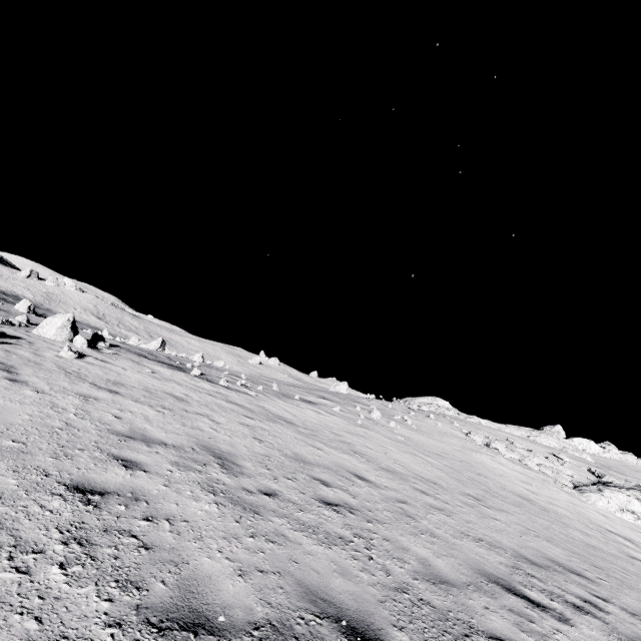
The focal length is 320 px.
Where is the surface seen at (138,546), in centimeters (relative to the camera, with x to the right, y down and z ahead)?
(-189, 235, 333)

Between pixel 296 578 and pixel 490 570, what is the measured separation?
15.1ft

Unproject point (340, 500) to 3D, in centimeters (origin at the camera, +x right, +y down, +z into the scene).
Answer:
(41, 376, 671)

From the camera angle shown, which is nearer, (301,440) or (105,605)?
(105,605)

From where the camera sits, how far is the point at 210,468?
5.89m

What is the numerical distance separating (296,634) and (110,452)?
3.90 meters

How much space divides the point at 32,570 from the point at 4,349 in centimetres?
891

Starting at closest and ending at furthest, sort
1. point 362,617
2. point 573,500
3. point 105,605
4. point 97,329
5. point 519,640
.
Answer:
1. point 105,605
2. point 362,617
3. point 519,640
4. point 573,500
5. point 97,329

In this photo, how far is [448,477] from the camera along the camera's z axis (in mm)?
12992

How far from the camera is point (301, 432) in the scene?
11.3 m

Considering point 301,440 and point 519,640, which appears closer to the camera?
point 519,640

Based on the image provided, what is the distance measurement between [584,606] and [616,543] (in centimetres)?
1043

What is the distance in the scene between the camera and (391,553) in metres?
5.32

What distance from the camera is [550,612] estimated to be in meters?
5.41

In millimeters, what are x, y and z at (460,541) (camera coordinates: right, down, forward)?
(3058, 4834, 7016)

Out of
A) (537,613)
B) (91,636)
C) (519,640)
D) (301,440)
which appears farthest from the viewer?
(301,440)

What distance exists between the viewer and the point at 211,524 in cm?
418

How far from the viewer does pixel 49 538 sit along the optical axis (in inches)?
119

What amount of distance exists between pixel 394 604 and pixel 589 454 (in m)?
50.3

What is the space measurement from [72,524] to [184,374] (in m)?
11.8

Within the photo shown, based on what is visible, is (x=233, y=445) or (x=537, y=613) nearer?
(x=537, y=613)

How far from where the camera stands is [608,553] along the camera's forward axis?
11281mm

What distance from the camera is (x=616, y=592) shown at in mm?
7766
